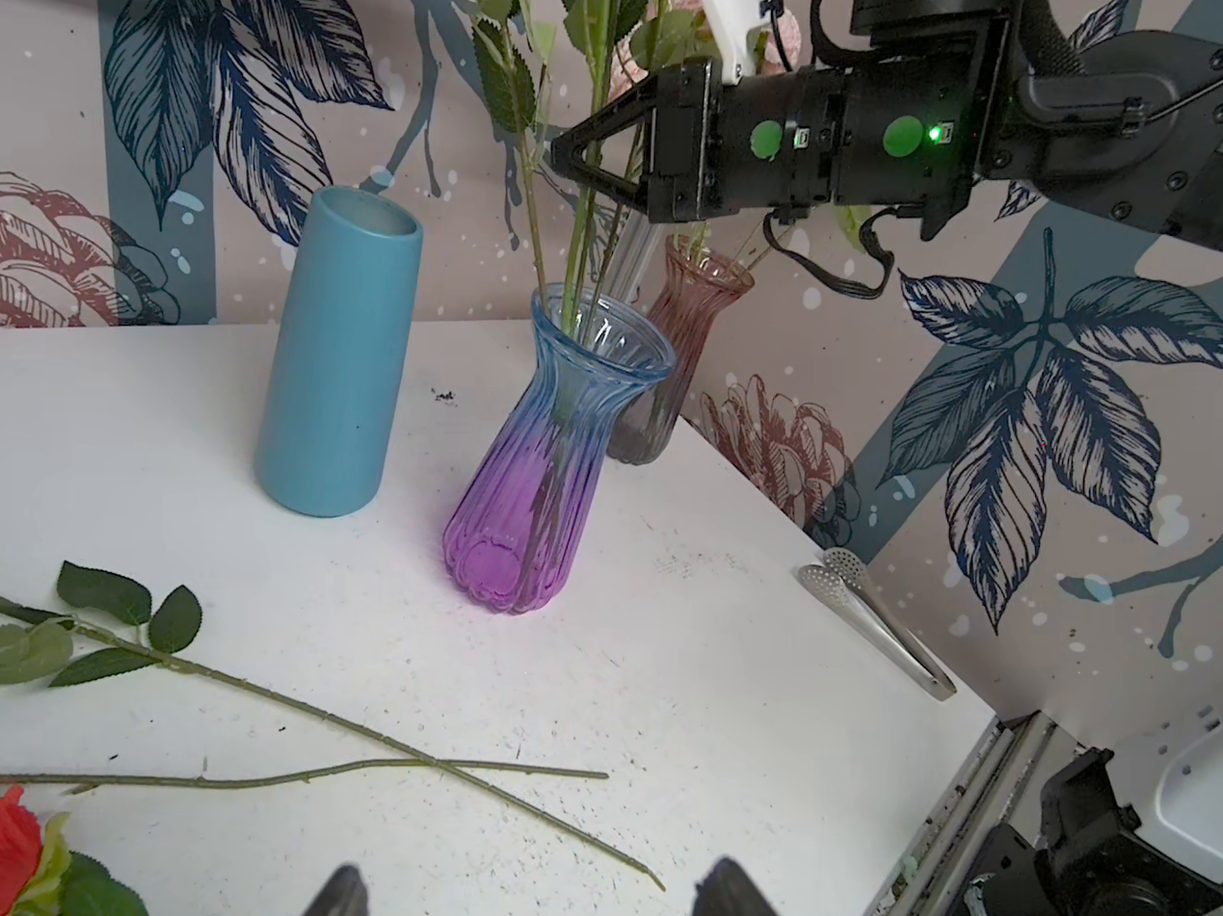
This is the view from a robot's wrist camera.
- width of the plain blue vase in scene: 0.084 m
